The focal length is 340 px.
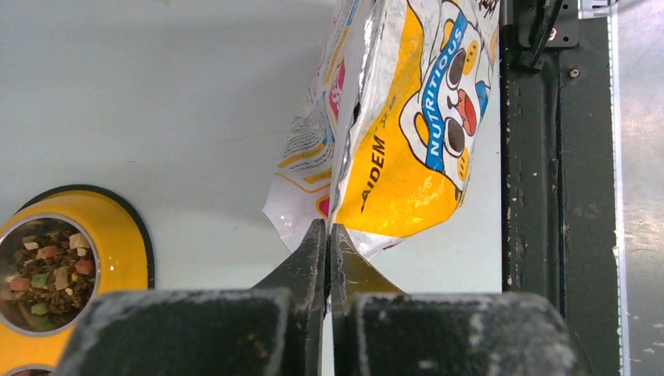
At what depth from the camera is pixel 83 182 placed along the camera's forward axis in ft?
1.443

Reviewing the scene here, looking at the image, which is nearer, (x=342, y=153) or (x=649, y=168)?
(x=342, y=153)

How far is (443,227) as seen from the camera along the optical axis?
40.2cm

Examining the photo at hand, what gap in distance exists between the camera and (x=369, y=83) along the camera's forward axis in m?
0.146

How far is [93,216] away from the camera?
0.396m

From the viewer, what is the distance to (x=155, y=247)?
42.6 cm

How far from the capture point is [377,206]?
0.536ft

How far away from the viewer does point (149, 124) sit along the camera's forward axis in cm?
43.9

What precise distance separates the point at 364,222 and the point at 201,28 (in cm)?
41.3

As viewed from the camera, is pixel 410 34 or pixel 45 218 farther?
pixel 45 218

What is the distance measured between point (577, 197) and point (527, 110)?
0.118 m

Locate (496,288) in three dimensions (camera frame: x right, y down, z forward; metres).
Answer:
(0.190, 0.117, 0.392)

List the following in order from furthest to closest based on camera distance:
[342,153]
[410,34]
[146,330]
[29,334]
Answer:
[29,334], [410,34], [342,153], [146,330]

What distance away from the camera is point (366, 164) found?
0.510 ft

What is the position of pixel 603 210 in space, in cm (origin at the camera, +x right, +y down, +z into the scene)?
(31.1, 2.5, 38.5)

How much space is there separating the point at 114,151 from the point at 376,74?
424 mm

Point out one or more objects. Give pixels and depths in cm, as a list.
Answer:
- feeder (118,236): 40.3 cm

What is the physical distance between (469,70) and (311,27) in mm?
271
